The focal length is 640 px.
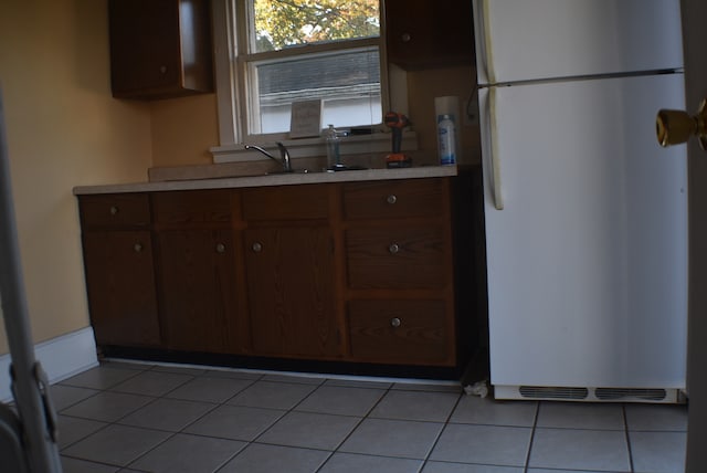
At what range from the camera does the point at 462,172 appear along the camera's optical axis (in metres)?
2.48

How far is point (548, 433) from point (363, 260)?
896 millimetres

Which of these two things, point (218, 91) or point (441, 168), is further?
point (218, 91)

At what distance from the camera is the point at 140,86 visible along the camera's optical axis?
307cm

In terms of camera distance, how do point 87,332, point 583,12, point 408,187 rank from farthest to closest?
point 87,332, point 408,187, point 583,12

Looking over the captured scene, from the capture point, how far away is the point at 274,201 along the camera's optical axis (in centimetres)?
256

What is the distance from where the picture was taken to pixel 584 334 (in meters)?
2.07

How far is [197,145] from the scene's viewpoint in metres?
3.30

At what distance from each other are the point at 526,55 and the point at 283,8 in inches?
61.1

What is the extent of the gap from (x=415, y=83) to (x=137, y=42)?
52.9 inches

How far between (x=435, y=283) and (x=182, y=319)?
1140mm

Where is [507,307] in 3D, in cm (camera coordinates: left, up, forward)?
(-51, -24, 214)

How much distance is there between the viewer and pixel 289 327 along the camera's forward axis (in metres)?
2.59

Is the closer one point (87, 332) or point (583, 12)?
point (583, 12)

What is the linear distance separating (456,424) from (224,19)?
7.33 ft

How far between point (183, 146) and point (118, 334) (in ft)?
3.33

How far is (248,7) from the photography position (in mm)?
3213

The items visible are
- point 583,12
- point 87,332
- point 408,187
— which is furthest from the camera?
point 87,332

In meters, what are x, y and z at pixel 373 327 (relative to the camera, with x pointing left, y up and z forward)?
(-0.08, -0.35, 2.46)

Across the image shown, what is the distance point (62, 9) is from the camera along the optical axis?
287 centimetres

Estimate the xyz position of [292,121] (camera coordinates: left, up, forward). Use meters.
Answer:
(0.30, 0.56, 3.11)

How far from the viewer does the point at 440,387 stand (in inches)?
94.8

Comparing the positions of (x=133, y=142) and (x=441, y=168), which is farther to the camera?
(x=133, y=142)
